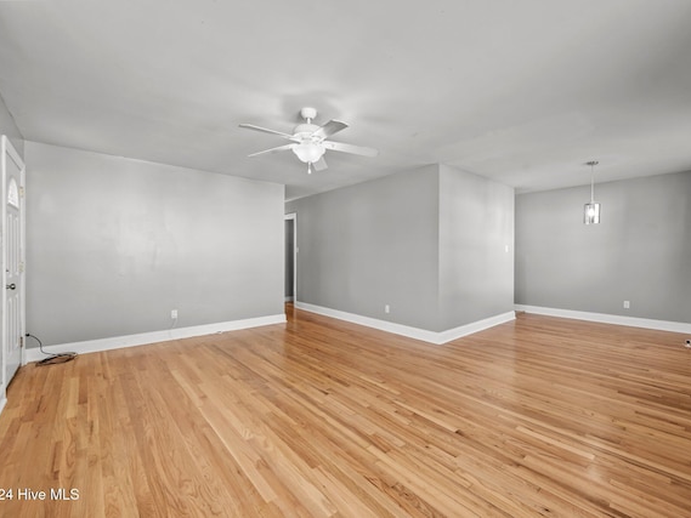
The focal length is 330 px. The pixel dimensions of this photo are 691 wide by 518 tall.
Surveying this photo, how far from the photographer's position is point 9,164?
3.03m

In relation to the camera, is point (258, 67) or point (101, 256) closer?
point (258, 67)

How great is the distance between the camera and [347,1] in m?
1.61

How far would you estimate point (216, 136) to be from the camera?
3.45 meters

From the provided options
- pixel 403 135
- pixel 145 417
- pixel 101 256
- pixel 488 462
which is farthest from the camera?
pixel 101 256

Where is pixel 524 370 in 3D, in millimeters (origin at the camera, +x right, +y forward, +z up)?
(1880, 3346, -1171)

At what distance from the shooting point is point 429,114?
2.86 meters

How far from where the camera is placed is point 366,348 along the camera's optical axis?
417cm

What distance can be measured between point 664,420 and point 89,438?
4019 mm

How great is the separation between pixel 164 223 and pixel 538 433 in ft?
15.9

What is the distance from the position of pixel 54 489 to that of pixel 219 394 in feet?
3.85

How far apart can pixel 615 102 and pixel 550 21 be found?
140 cm

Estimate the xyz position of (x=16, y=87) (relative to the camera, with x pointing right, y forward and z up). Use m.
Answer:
(-2.48, 2.55, 1.30)

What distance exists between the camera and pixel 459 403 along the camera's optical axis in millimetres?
2623

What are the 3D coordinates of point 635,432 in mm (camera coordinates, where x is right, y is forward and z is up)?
(1996, 2159, -1191)

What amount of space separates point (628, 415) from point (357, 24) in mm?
3279

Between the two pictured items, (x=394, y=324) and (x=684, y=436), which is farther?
(x=394, y=324)

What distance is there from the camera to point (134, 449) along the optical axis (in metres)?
2.06

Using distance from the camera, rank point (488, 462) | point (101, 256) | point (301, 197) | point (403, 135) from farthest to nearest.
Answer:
1. point (301, 197)
2. point (101, 256)
3. point (403, 135)
4. point (488, 462)

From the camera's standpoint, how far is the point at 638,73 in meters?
2.16

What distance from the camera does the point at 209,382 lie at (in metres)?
3.10

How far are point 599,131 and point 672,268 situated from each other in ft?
11.1

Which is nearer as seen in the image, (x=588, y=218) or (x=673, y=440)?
(x=673, y=440)
